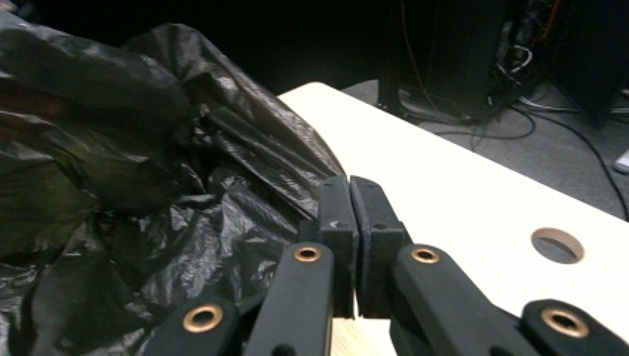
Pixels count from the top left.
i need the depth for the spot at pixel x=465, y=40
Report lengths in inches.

55.9 in from the camera.

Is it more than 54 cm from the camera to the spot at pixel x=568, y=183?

yes

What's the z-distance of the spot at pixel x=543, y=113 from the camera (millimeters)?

1698 mm, roughly.

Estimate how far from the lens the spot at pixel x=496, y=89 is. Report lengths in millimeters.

I'd estimate 1637 mm.

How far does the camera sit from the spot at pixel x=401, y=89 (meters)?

It's 1.727 m away.

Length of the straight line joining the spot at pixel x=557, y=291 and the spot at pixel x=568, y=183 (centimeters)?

Best guess: 128.9 cm.

